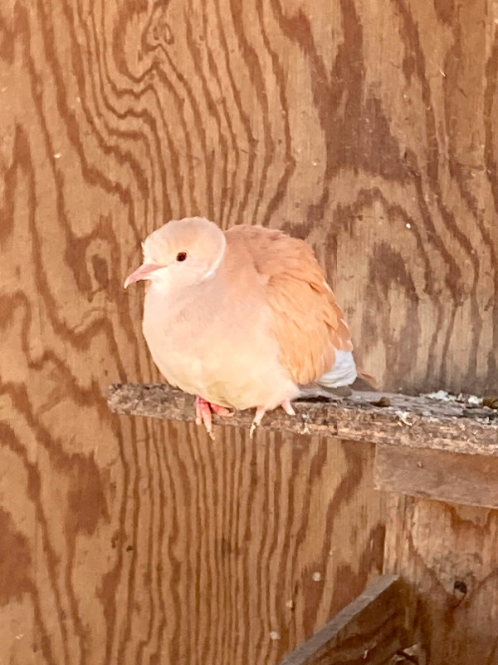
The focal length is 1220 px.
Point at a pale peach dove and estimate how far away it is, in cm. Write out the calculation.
Location: (241, 317)
Edges: (143, 248), (347, 385)
Span in the image = √((347 - 143)² + (385 - 248)²) = 246 px
Physical span ≈ 13.5 cm
Distance = focal length · physical span / span in the image = 1220 · 13.5 / 246 = 67.0 cm
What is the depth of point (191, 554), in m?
0.874
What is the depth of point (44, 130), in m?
0.824
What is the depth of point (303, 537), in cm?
85.7
